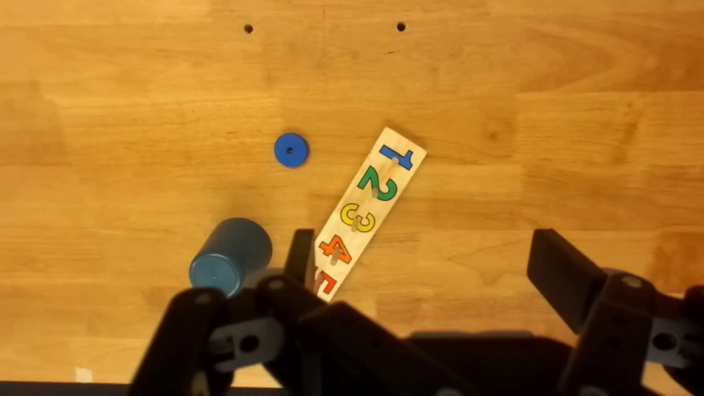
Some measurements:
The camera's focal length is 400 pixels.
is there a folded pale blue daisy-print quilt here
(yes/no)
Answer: No
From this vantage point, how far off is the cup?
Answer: 16.6 in
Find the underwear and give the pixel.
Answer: I can't tell, because I don't see any underwear.
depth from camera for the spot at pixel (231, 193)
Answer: 19.0 in
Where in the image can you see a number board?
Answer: (363, 218)
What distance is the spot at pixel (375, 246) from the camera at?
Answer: 19.1 in
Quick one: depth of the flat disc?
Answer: 18.3 in
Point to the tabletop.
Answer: (494, 83)
